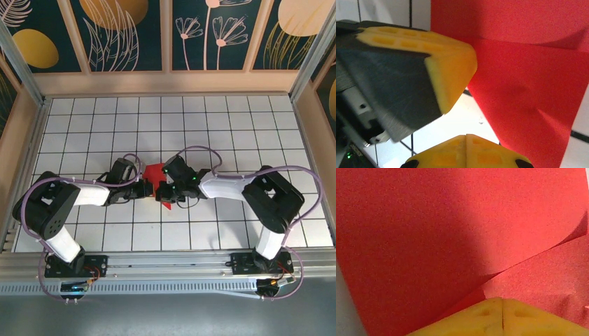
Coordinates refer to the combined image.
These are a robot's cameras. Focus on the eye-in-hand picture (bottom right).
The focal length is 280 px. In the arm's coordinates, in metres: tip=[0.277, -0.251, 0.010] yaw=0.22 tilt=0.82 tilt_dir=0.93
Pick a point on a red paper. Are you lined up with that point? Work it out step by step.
Red paper: at (448, 184)
Where the gripper would land, going straight down: (494, 311)
Offset right in the image ≈ -0.019 m
Offset up in the image ≈ 0.043 m
Image right, in the arm's axes = (cos(yaw), sin(yaw)) = (cos(0.22), sin(0.22)) = (0.976, 0.218)
Image up, in the arm's axes = (-sin(yaw), cos(yaw)) = (-0.218, 0.976)
Move = offset right × image right + offset up × image up = -0.019 × (0.976, 0.218) + 0.043 × (-0.218, 0.976) = (-0.028, 0.038) m
Goal = tip + move = (0.277, -0.251) + (-0.028, 0.038) = (0.249, -0.213) m
Length of the move = √((-0.028)² + 0.038²) = 0.047 m
Lined up (within 0.02 m)? 0.047 ≥ 0.02, so no
